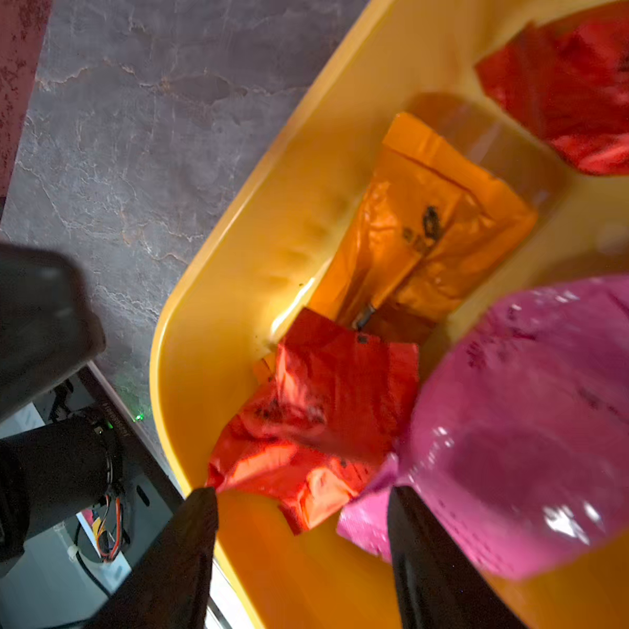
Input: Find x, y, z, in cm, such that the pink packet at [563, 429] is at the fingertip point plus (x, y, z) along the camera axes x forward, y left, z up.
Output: [0.4, -7.4, 2.0]
